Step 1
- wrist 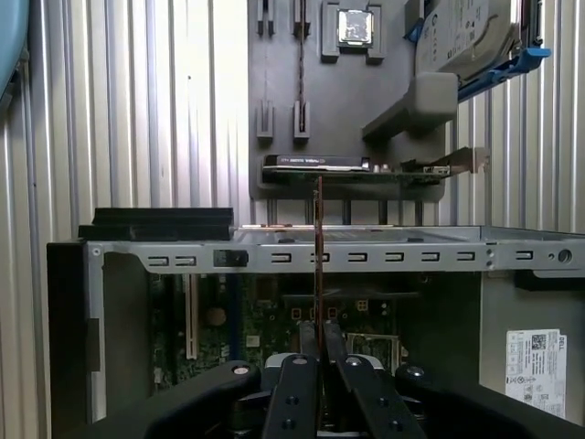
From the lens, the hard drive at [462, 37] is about 286 millimetres away.
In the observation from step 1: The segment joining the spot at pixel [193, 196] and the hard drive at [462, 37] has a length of 277 millimetres.
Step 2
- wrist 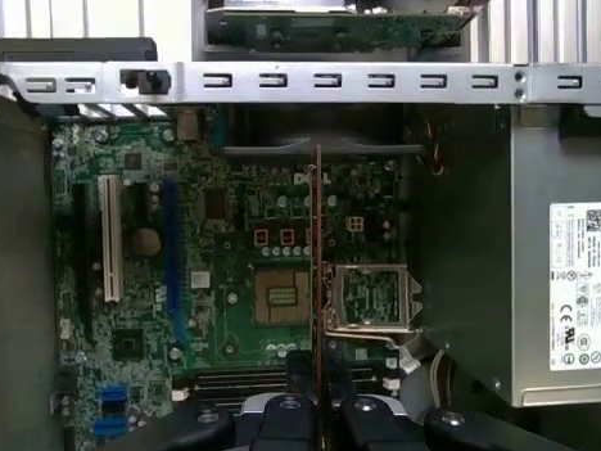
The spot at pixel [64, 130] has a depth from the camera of 344 millimetres.
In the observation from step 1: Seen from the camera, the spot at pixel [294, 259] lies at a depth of 206 millimetres.
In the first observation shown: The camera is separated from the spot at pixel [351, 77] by 368 millimetres.
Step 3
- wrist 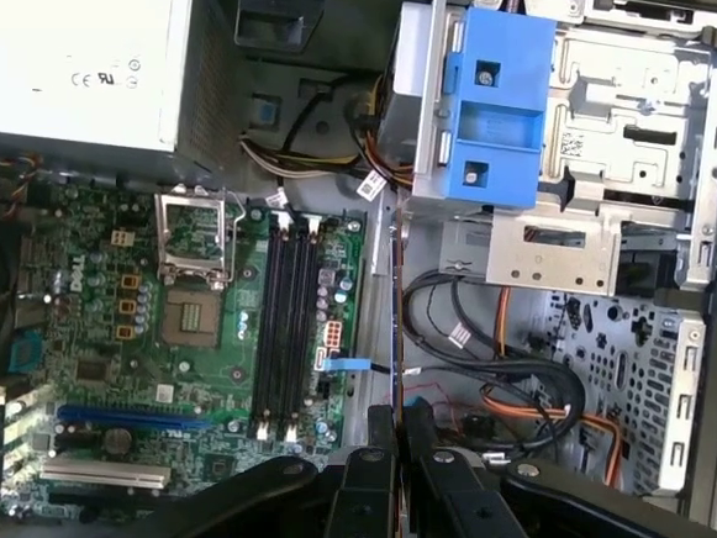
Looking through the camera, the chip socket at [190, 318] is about 358 millimetres away.
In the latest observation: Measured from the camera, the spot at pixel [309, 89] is 366 millimetres away.
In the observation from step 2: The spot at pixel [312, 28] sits 311 millimetres from the camera.
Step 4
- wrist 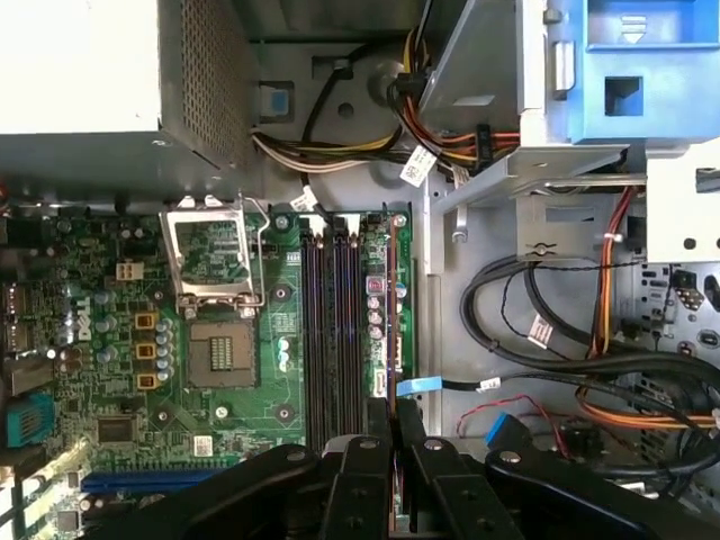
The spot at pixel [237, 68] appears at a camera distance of 223 millimetres.
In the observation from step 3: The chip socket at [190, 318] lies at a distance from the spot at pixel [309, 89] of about 192 millimetres.
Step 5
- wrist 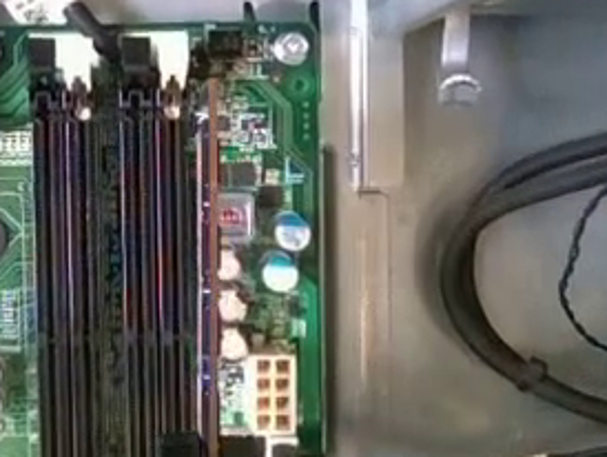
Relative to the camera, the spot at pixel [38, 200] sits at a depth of 195 millimetres.
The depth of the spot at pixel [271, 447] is 200 millimetres.
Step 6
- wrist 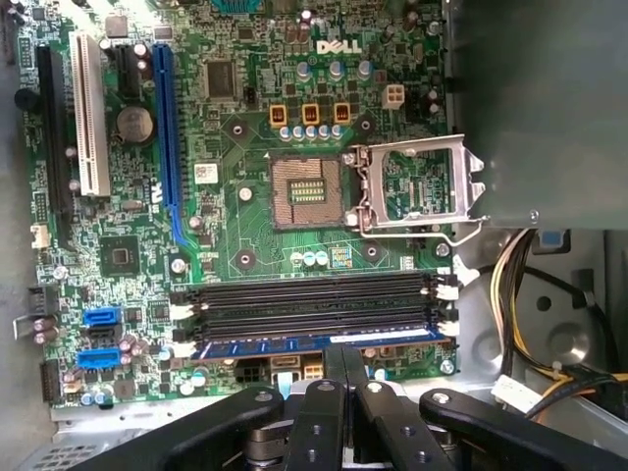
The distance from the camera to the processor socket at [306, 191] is 228 millimetres.
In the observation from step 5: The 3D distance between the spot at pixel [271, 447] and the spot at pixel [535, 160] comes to 96 millimetres.
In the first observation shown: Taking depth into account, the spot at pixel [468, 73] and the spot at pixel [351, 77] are 122 millimetres apart.
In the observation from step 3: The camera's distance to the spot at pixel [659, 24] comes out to 215 millimetres.
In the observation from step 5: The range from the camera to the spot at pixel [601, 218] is 240 millimetres.
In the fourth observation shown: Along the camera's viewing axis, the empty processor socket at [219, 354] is 274 millimetres out.
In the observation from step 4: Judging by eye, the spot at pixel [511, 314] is 291 millimetres from the camera.
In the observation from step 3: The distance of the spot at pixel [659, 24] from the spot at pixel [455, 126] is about 105 millimetres.
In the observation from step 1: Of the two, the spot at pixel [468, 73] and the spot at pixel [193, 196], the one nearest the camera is the spot at pixel [468, 73].
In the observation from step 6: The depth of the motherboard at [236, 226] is 228 millimetres.
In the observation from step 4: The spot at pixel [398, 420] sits 141 millimetres from the camera.
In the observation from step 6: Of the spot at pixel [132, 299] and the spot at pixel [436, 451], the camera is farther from the spot at pixel [132, 299].
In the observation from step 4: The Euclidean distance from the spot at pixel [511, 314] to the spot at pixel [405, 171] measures 119 millimetres.
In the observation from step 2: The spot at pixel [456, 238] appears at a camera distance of 297 millimetres.
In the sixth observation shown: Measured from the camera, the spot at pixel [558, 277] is 252 millimetres away.
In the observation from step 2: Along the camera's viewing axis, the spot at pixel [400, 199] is 376 millimetres out.
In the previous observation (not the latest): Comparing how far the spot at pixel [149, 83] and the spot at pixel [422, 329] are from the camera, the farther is the spot at pixel [422, 329].
